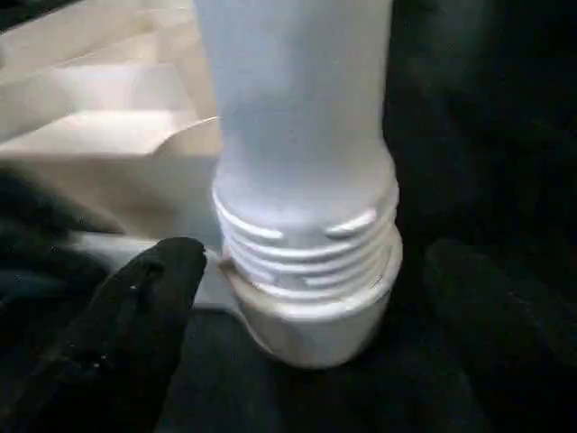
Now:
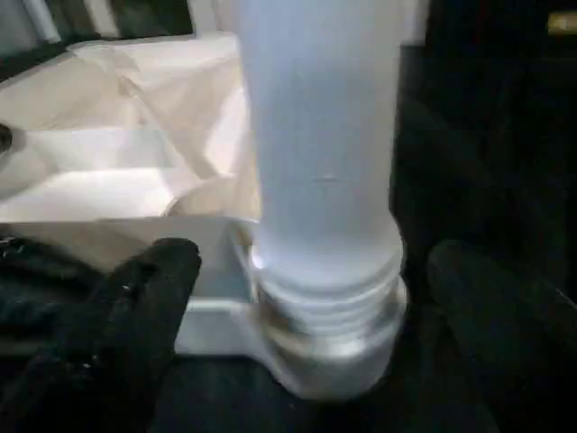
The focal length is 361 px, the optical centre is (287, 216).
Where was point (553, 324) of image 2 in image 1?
on the gripper
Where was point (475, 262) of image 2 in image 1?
on the gripper
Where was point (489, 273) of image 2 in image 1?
on the gripper
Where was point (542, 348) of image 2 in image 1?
on the gripper
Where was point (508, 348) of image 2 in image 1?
on the gripper
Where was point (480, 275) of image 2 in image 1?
on the gripper
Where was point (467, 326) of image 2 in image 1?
on the gripper
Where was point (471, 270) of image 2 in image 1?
on the gripper
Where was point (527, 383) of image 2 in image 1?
on the gripper
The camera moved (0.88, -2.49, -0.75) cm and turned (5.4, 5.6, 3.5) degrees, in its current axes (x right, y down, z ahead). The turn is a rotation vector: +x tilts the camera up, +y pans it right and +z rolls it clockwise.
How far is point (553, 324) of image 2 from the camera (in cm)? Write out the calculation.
In image 1: it moves with the camera, so can't triangulate
Estimated depth ≈ 6.4 cm
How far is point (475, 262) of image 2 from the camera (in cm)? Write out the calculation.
In image 1: it moves with the camera, so can't triangulate
Estimated depth ≈ 8.1 cm
